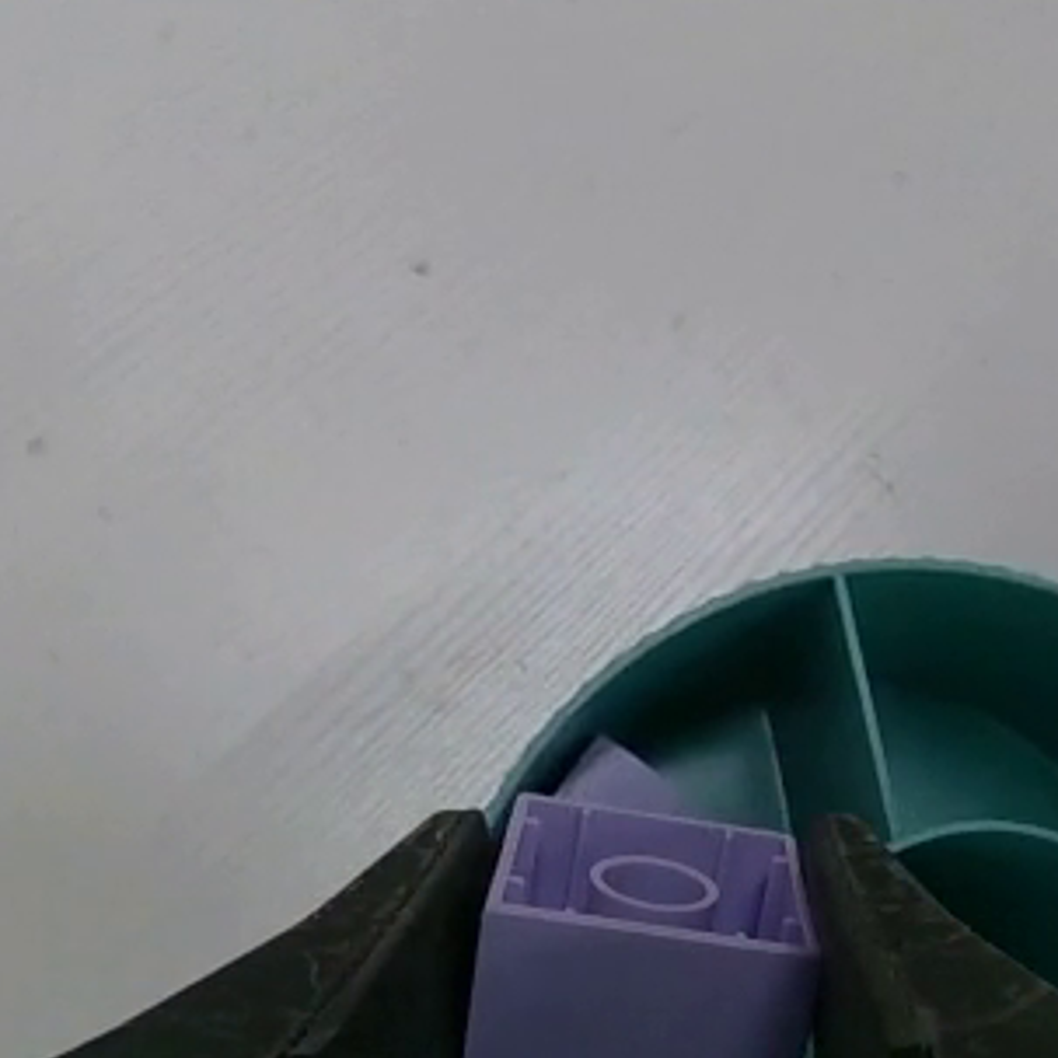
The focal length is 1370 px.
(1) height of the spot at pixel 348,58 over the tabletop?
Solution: 0 mm
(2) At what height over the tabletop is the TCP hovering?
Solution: 142 mm
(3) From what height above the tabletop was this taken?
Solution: 291 mm
